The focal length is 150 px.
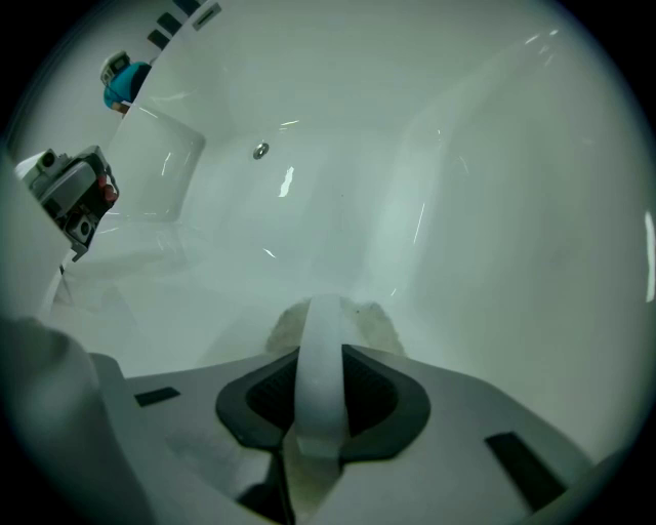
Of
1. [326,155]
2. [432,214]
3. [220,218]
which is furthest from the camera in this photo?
[220,218]

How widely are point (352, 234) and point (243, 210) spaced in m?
0.353

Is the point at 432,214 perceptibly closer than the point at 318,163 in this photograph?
Yes

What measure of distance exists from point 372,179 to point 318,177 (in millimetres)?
139

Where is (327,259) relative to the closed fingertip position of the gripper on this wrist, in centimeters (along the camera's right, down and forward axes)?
(0.5, -7.1, 25.0)

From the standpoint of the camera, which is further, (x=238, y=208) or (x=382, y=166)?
(x=238, y=208)

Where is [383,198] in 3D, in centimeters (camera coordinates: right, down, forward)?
(12.4, -15.4, 31.6)

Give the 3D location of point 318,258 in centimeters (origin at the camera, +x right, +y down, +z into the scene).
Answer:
(-2.4, -2.1, 36.3)

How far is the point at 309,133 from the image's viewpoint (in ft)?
1.225

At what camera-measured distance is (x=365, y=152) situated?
32.7 centimetres

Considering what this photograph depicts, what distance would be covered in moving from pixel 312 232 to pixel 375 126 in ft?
1.040

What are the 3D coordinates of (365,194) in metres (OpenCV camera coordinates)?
(0.085, -0.169, 0.330)

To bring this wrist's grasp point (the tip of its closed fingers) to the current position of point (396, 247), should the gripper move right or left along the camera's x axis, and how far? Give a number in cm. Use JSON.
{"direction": "right", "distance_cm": 15.1}

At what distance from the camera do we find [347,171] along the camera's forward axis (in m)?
0.343

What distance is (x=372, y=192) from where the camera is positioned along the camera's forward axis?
32.4cm

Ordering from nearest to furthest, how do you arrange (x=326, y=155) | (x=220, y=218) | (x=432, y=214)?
(x=432, y=214) < (x=326, y=155) < (x=220, y=218)

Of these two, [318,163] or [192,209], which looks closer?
[318,163]

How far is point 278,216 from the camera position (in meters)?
0.399

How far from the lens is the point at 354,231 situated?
339 mm

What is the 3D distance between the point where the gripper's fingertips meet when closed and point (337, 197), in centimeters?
33.1

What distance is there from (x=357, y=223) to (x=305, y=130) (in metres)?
0.341

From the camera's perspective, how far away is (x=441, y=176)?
0.247 m

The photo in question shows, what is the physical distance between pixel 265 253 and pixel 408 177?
0.401 metres

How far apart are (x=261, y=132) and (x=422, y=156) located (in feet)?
1.734

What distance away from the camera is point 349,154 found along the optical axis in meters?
0.341

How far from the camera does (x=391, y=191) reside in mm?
309
